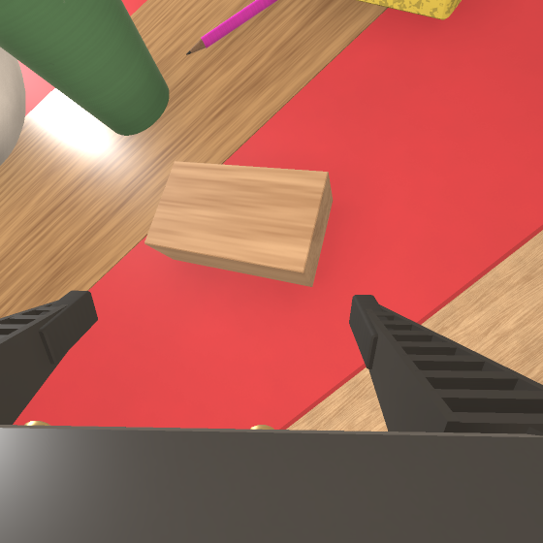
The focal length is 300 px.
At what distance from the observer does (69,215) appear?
231 mm

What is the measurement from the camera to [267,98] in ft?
0.686

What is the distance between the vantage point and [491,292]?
0.834 meters

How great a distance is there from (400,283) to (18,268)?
0.892 ft

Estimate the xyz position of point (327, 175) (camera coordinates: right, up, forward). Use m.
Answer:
(0.028, 0.048, 0.148)

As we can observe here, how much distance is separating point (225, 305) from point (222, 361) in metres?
0.031

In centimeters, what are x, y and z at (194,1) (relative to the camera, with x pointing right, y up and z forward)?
(-6.8, 23.8, 26.3)

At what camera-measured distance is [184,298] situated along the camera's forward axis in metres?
0.184

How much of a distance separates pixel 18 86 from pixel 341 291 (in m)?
0.305

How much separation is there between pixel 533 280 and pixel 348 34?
0.919m

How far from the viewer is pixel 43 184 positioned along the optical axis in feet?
0.819

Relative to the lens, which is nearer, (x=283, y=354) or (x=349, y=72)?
(x=283, y=354)

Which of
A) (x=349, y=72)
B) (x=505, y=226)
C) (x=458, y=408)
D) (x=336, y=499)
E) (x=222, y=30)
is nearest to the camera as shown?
(x=336, y=499)

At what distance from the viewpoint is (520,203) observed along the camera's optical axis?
5.79 inches

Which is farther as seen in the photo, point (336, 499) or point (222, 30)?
point (222, 30)

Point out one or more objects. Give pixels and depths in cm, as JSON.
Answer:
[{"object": "pen", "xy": [231, 24], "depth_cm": 23.3}, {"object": "cup", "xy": [88, 57], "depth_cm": 17.5}, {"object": "block", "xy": [244, 219], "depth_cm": 15.3}]

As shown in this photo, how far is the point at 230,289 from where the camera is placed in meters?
0.177

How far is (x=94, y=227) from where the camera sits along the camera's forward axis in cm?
22.0
